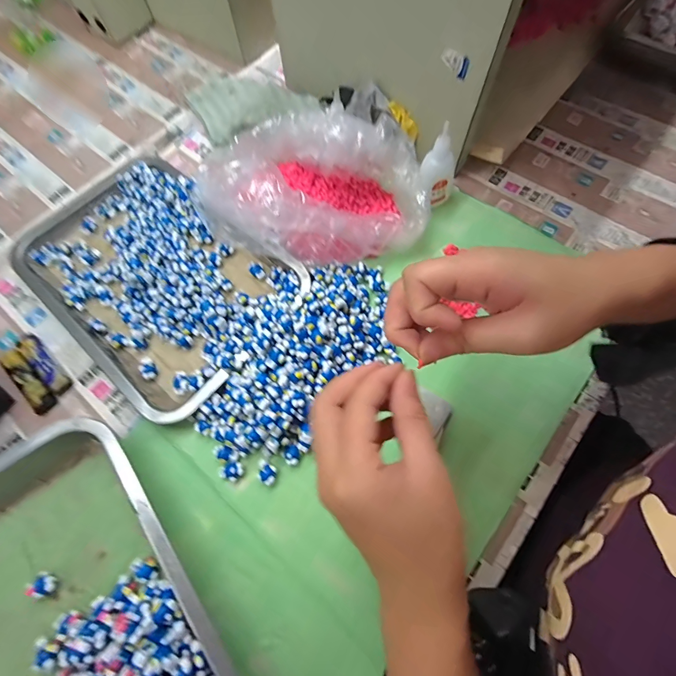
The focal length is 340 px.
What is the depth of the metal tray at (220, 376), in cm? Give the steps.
Endpoints: (55, 210), (226, 380)
Actual span ≈ 26.8 cm
Span in pixels = √((226 - 55)² + (380 - 210)²) = 241 px
Distance = focal length · actual span / span in pixels = 340 · 26.8 / 241 = 37.8 cm
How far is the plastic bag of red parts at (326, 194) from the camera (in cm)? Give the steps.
Endpoints: (193, 195), (428, 197)
Actual span ≈ 25.5 cm
Span in pixels = √((428 - 193)² + (197 - 195)²) = 235 px
Distance = focal length · actual span / span in pixels = 340 · 25.5 / 235 = 36.9 cm
